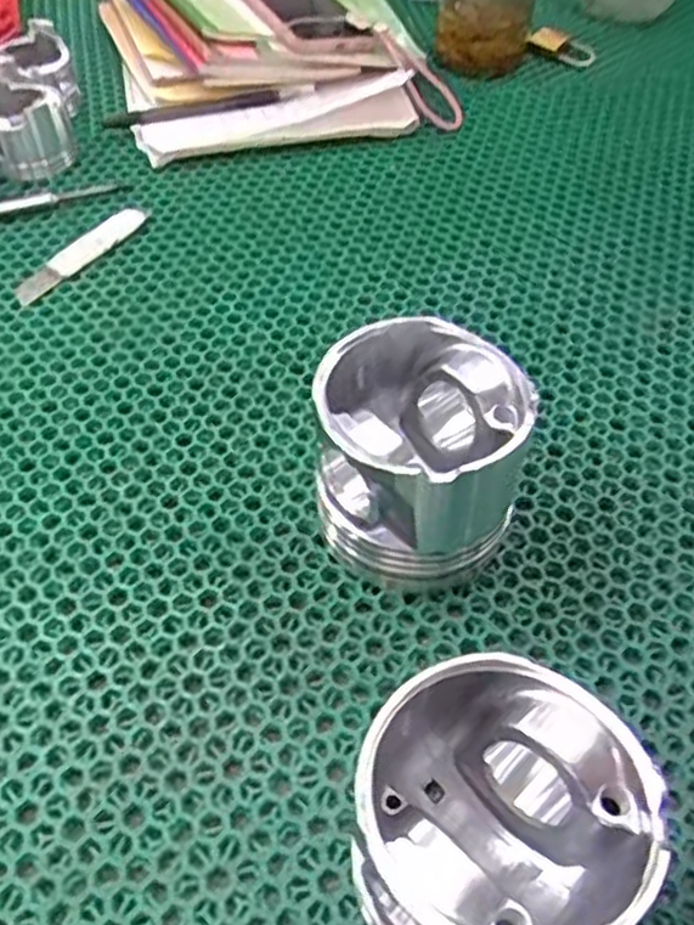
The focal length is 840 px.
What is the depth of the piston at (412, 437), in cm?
38.9
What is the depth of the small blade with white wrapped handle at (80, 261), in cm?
55.5
